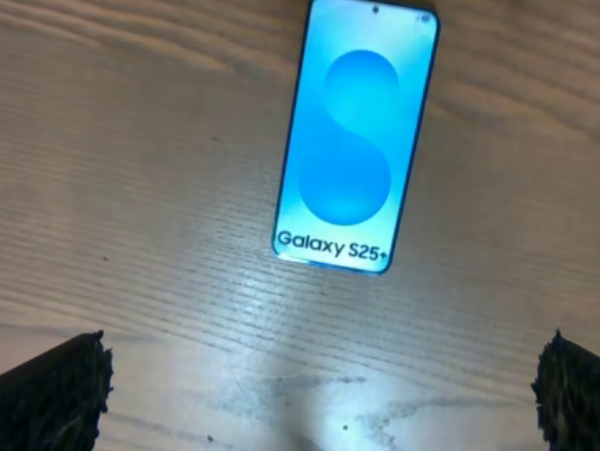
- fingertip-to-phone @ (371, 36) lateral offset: 2.5 cm right.
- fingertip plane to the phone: 19.7 cm.
